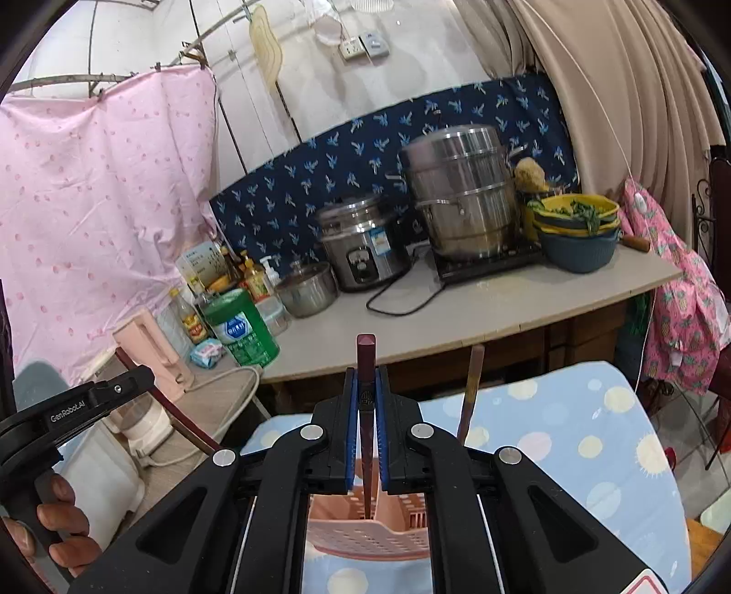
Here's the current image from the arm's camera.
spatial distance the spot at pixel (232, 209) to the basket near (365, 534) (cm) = 120.7
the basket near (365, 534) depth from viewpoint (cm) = 18.3
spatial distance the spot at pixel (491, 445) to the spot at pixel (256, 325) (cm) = 54.5
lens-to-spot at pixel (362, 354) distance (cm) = 10.4
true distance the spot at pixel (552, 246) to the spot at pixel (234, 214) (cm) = 115.0
